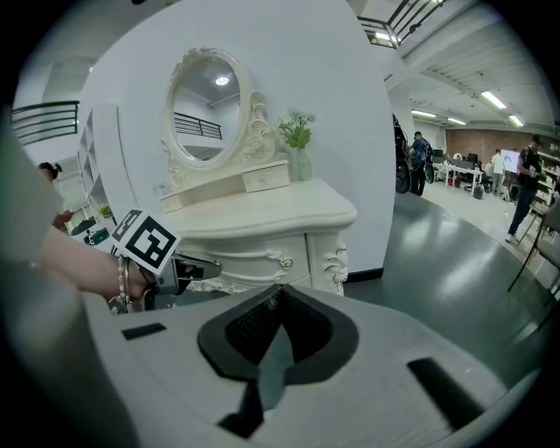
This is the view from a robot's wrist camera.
Tell me the distance between the camera and pixel 245,108. (Unit: mm) -> I'd say 447 mm.
Tell me the distance from the viewpoint to pixel 227,215. (Unit: mm) -> It's about 290 mm away.
what is distance of pixel 183,133 to the camera
(Unit: mm) -> Close to 553 mm.
I'd like the distance from the camera to pixel 334,272. (Unit: mm) -> It's roughly 253 mm from the lens.
does pixel 273,267 sit further than 500 mm away from the lens
(Y/N) -> N
Pixel 290,213 is less than 400 mm from camera, true? (Y/N) -> Y
What's the distance from my viewpoint to pixel 269,191? (Unit: mm) -> Pixel 269,191 sits about 455 mm away.
